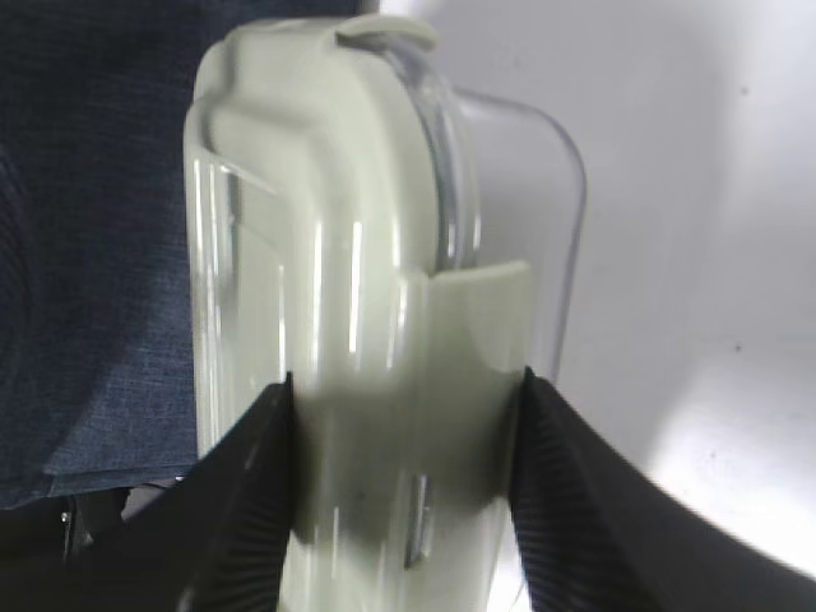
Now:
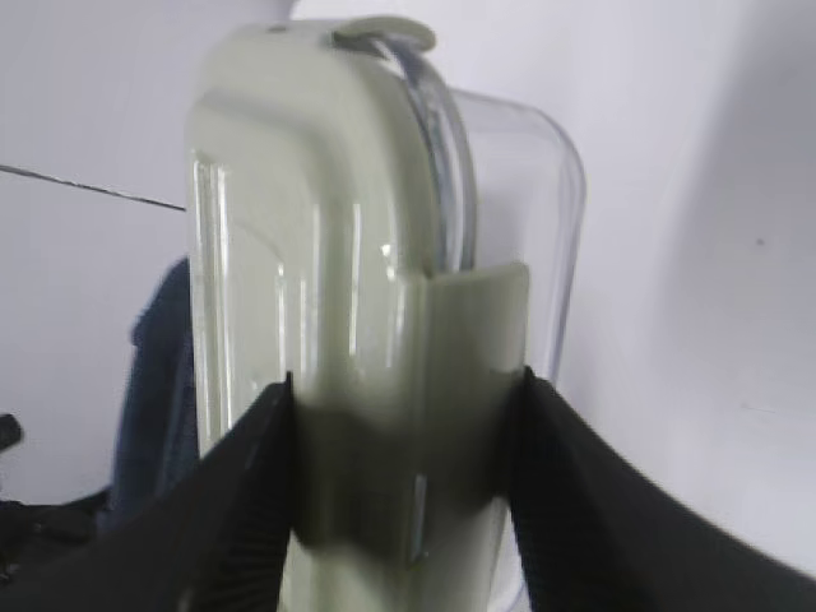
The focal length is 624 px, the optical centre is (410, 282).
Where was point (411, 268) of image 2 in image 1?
moved
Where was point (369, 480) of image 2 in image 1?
moved
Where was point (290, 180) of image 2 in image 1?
moved
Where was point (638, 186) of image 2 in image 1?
out of view
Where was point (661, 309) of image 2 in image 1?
out of view
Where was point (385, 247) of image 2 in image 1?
moved
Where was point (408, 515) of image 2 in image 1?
moved
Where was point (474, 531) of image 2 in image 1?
moved
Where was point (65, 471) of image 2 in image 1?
out of view
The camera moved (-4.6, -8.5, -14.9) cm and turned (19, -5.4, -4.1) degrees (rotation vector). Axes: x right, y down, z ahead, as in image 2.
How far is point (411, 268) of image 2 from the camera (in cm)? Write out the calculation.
Match in image 1: it moved, so can't triangulate
Estimated depth ≈ 9.2 cm
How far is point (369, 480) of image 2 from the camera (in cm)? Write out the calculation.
Match in image 1: it moved, so can't triangulate
Estimated depth ≈ 10.2 cm
